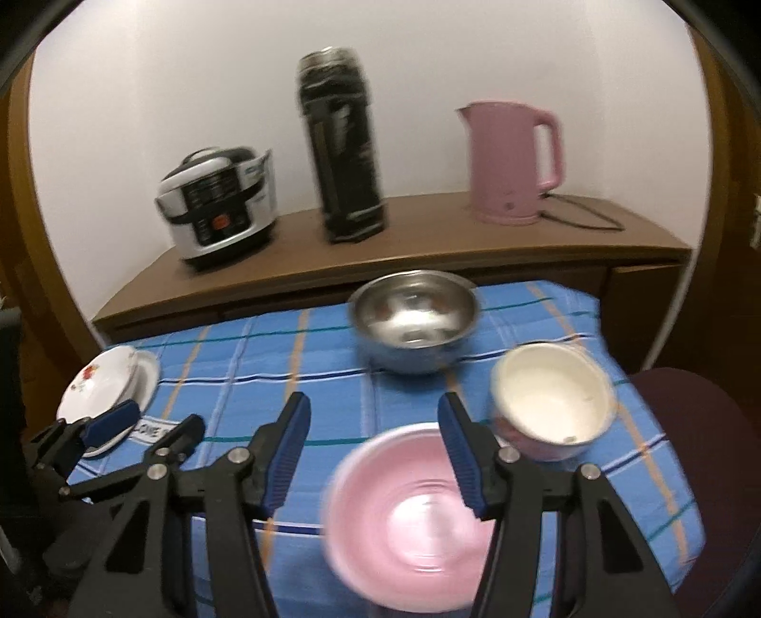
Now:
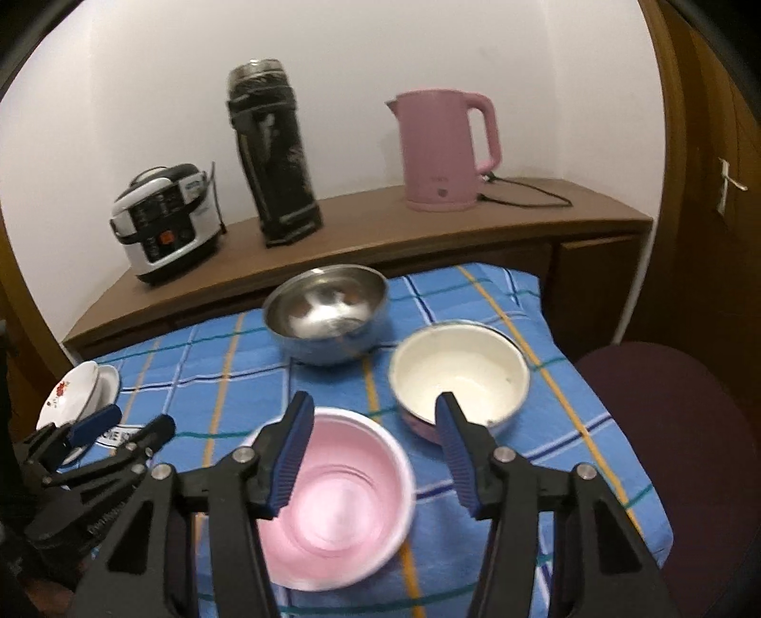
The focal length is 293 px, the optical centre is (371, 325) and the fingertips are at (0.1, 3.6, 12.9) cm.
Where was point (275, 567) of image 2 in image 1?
[369, 584]
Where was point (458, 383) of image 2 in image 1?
[542, 401]
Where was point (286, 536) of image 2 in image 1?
[382, 554]
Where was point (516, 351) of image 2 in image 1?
[596, 373]
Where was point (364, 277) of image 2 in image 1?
[450, 286]
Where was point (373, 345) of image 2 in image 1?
[457, 357]
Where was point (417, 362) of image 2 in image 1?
[510, 378]
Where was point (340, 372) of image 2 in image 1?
[424, 382]
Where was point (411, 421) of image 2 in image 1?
[516, 437]
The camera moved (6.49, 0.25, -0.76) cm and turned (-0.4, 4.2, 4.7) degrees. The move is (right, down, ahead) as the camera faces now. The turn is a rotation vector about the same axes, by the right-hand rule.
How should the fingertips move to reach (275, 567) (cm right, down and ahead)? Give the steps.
In image 1: (369, 584)
Lens distortion: too large to triangulate
Depth ≈ 11.6 cm
Right of the camera ≈ -5.4 cm
Down from the camera ≈ 13.7 cm
From the fingertips = (right, down, depth) − fingertips = (-5.4, 13.7, 11.6) − (0.1, 3.6, 12.9) = (-5.5, 10.1, -1.3) cm
Is that point where the fingertips would close? no
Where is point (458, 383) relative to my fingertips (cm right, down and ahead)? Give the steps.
In image 1: (542, 401)
Lens distortion: too large to triangulate
Depth ≈ 23.8 cm
Right of the camera ≈ 7.4 cm
Down from the camera ≈ 5.0 cm
From the fingertips = (right, down, depth) − fingertips = (7.4, 5.0, 23.8) − (0.1, 3.6, 12.9) = (7.3, 1.4, 10.9) cm
Is that point where the fingertips would close? no
